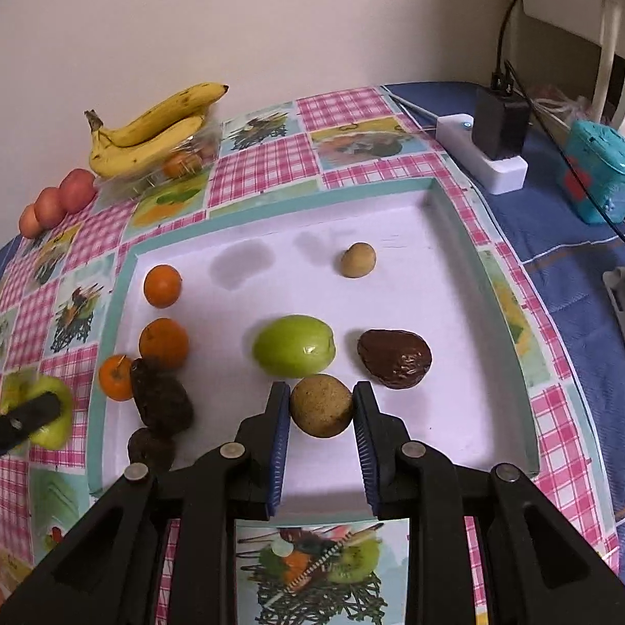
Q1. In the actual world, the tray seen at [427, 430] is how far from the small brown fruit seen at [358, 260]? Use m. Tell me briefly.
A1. 0.121m or so.

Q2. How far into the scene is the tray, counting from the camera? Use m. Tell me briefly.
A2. 0.168m.

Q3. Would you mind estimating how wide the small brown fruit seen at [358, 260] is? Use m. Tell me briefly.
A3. Looks like 0.027m.

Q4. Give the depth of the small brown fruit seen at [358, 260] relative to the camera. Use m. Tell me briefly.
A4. About 0.216m.

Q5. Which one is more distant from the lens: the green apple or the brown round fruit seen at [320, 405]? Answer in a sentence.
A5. The green apple, it's more distant.

